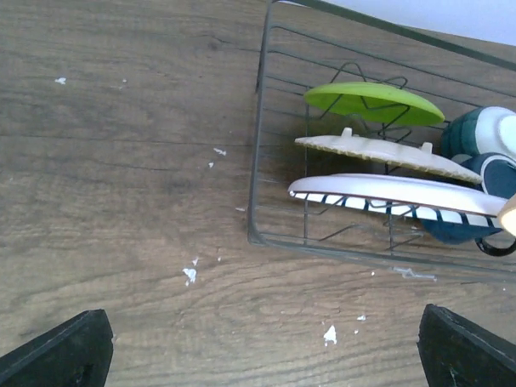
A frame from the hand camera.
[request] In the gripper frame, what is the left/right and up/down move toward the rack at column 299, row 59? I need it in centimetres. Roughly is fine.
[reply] right by 5 centimeters, up by 6 centimeters
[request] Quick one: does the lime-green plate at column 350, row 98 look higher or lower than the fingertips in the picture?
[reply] higher
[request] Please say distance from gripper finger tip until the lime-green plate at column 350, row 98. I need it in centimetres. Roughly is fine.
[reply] 30 centimeters
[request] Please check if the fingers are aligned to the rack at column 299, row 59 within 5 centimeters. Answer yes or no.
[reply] no
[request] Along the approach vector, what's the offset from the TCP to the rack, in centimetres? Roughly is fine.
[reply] 42 centimeters
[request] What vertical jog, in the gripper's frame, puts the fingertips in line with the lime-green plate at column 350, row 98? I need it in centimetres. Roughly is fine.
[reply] up by 3 centimeters
